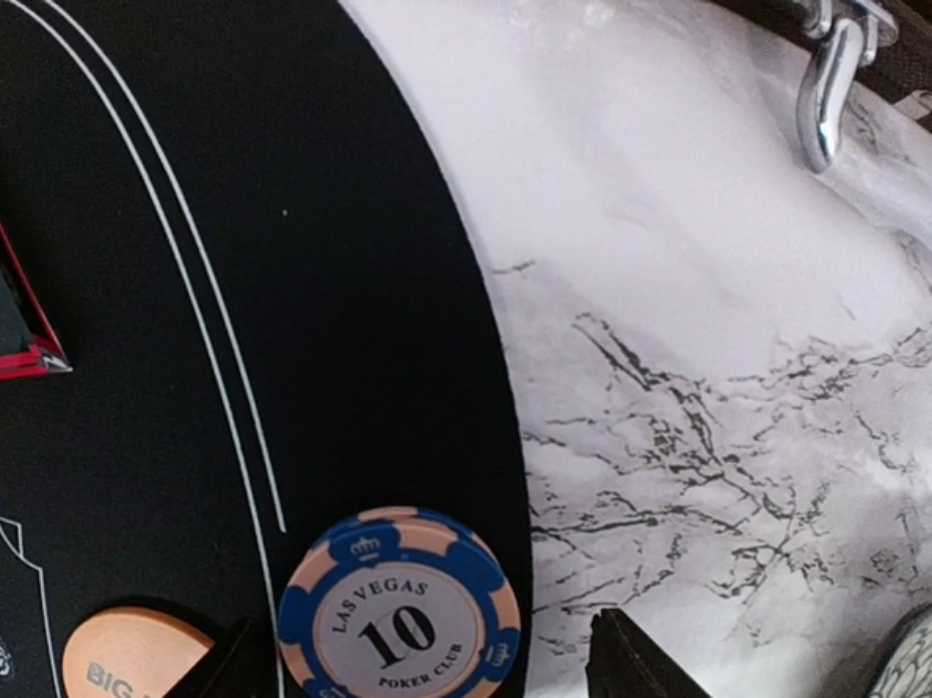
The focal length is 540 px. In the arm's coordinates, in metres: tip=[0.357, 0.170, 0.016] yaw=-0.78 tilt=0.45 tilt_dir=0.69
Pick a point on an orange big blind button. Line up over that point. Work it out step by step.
Orange big blind button: pixel (127, 654)
Where the gripper would land: (432, 646)
Error right in the image ≈ -0.064 m
Error up in the image ≈ -0.007 m
Image right, in the arm's axes = (cos(yaw), sin(yaw)) = (cos(-0.78), sin(-0.78)) = (0.711, -0.703)
Image up, in the arm's axes = (-sin(yaw), cos(yaw)) = (0.703, 0.711)
Move = error right × image right + error up × image up = -0.064 × (0.711, -0.703) + (-0.007) × (0.703, 0.711) = (-0.050, 0.040) m
Goal = tip + move = (0.357, 0.170) + (-0.050, 0.040) = (0.307, 0.210) m
Distance to move = √((-0.050)² + 0.040²) = 0.064 m
Lined up already (within 0.02 m)? 0.064 ≥ 0.02, so no
